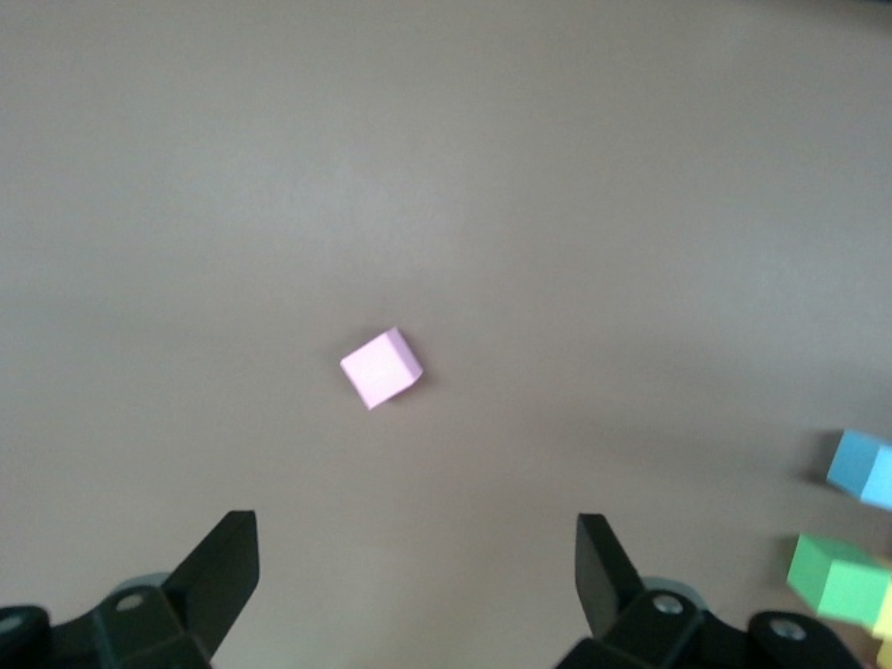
Question: For a two-finger grasp, how wide is the loose pink block (cm)? Number only.
Answer: 7.8

Question: What is the distance between the camera and the loose pink block (cm)? Number only.
Answer: 58.3

